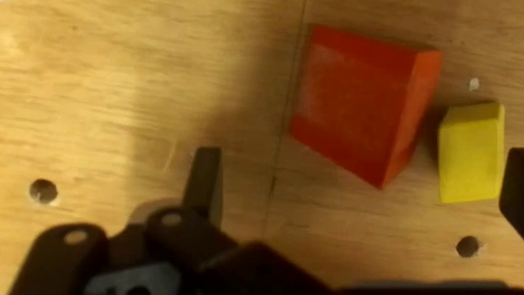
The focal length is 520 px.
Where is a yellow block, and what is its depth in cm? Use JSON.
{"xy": [470, 157], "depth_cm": 17.1}
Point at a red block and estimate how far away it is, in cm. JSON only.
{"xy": [360, 102], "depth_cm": 15.6}
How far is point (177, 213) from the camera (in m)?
0.115
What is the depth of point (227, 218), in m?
0.192
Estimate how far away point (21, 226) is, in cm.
18.7
